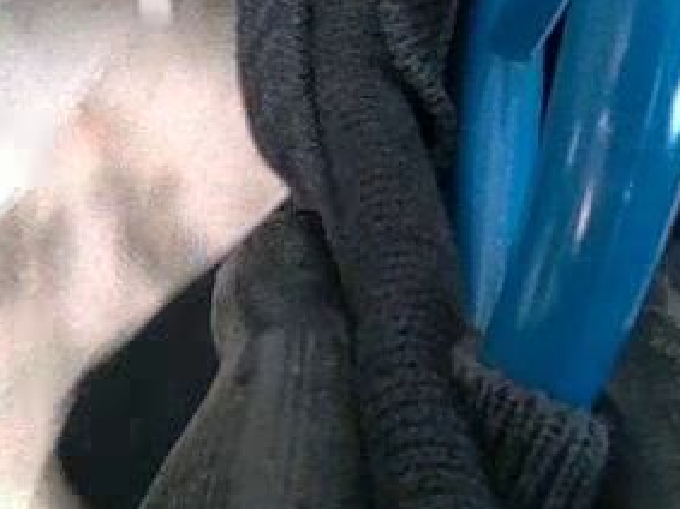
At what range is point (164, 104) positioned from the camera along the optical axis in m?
1.028

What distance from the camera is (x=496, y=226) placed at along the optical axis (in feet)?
0.246

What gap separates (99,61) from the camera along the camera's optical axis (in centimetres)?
105.7

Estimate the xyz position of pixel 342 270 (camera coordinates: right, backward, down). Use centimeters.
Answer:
(0.0, -7.7, 0.1)

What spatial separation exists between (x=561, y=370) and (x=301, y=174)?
0.035 meters

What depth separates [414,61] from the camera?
8.5cm

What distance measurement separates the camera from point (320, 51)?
89 mm

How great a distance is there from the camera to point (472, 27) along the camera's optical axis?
85 millimetres

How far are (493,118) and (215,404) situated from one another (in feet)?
0.109

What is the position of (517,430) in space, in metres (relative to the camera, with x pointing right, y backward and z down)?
(0.011, -0.059, 0.011)

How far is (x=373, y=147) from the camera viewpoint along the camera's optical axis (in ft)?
0.269

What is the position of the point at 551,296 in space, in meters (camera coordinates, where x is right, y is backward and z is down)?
(0.013, -0.060, 0.003)

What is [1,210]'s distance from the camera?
3.157 ft

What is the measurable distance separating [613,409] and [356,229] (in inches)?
0.97

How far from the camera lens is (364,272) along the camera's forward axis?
0.073 m

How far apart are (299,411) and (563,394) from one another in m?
0.017
